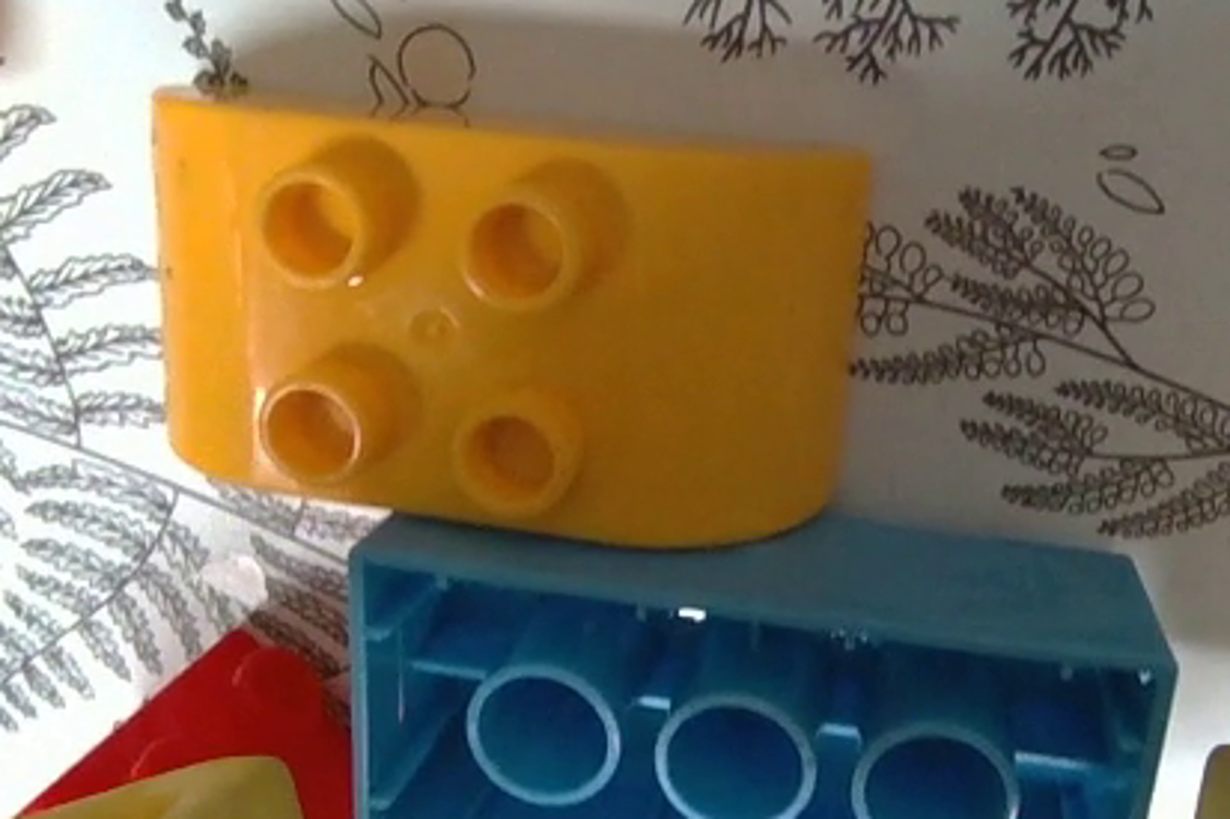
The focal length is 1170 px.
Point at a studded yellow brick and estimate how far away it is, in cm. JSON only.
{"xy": [504, 349], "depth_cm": 8.9}
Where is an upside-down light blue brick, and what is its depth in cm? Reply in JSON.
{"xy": [757, 766], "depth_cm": 9.6}
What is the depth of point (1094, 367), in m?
0.10
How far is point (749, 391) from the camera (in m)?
0.09
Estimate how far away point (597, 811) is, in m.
0.10
